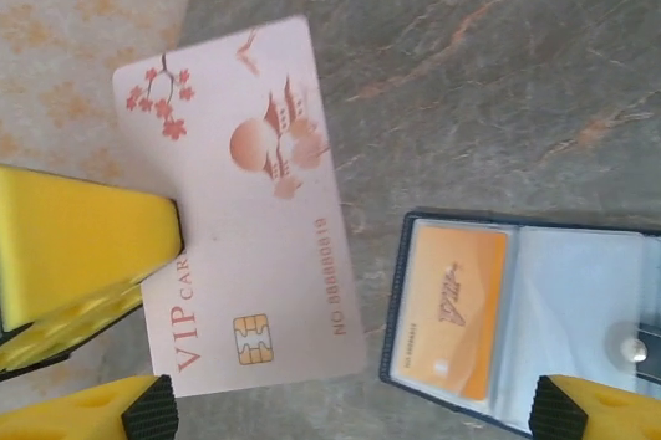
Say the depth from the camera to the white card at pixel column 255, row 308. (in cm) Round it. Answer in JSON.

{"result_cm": 12}

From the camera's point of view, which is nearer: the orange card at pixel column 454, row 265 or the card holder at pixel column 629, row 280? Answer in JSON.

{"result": "card holder"}

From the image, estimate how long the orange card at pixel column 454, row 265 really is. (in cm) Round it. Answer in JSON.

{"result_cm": 9}

